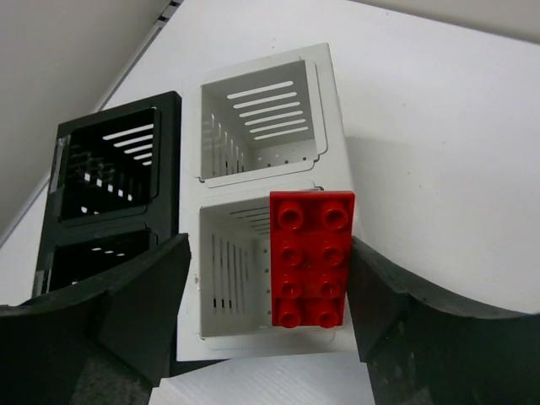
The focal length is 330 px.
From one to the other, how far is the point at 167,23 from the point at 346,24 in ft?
0.83

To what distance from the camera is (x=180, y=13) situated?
46.3cm

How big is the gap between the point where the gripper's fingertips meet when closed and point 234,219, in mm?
84

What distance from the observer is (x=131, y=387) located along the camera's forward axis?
9.3 cm

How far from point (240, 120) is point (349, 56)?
0.550 ft

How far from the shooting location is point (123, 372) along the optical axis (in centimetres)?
8.8

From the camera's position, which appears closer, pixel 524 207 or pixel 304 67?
pixel 304 67

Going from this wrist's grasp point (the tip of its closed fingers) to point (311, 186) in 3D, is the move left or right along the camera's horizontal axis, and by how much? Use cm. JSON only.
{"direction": "right", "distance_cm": 2.5}

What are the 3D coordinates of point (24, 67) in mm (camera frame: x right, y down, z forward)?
(-311, -163, 402)

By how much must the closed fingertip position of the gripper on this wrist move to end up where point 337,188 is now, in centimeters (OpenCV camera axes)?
(3.9, -2.6, 3.5)

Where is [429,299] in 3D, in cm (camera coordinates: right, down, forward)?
(3.5, 2.3, 7.7)

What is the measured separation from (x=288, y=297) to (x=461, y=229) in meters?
0.21

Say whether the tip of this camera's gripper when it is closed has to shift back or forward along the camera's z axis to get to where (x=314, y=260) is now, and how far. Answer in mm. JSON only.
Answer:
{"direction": "back", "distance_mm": 21}

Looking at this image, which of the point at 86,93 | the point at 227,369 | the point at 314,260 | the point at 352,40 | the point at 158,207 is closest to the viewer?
the point at 314,260

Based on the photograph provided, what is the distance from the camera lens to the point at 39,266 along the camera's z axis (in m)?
0.22

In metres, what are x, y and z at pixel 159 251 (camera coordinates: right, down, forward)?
(-0.042, 0.018, 0.119)

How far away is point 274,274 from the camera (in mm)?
130

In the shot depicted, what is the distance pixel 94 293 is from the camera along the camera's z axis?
8.1cm

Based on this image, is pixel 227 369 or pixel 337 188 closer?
pixel 337 188

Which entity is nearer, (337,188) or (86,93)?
(337,188)

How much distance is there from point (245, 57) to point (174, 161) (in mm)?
235

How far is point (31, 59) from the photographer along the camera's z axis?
0.40 m

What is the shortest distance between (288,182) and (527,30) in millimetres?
291

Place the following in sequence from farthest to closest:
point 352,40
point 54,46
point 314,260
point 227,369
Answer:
point 54,46
point 352,40
point 227,369
point 314,260

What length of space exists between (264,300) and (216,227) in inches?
3.94

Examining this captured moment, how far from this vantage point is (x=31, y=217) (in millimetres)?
415

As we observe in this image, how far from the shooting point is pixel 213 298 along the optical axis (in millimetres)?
202
